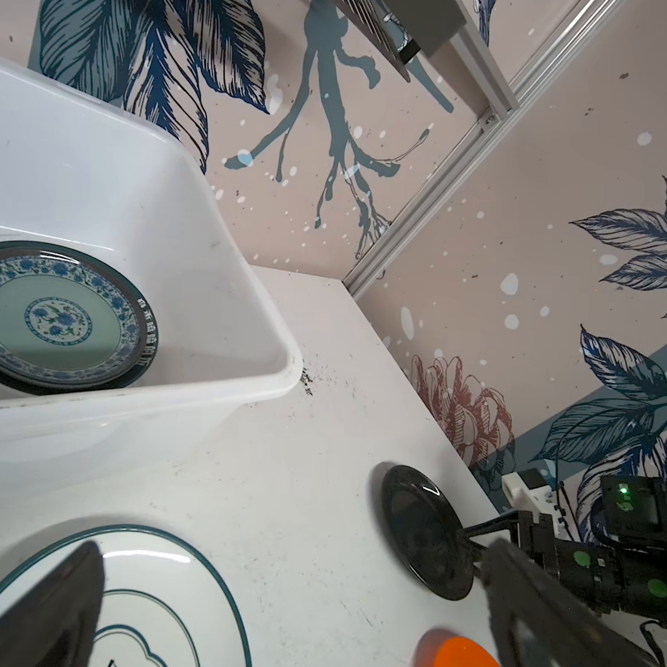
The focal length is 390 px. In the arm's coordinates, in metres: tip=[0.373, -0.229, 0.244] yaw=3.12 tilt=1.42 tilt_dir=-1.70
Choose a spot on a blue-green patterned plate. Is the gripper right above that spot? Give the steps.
Blue-green patterned plate: pixel (53, 316)
Where the gripper would land: below the picture
Error right in the picture ≈ -0.117 m
Error up in the picture ≈ 0.251 m
Picture right, in the arm's axes = (cos(yaw), sin(yaw)) = (cos(3.12), sin(3.12)) = (-1.000, 0.022)
Picture up, in the arm's axes = (-sin(yaw), cos(yaw)) = (-0.022, -1.000)
Move = error right × picture right + error up × picture up = -0.117 × (-1.000, 0.022) + 0.251 × (-0.022, -1.000) = (0.111, -0.254) m
Target = tip + move = (0.373, -0.229) + (0.111, -0.254) = (0.484, -0.483) m
Length of the move = √(0.111² + (-0.254)²) = 0.277 m
Lined up (within 0.02 m)? 0.277 ≥ 0.02, so no
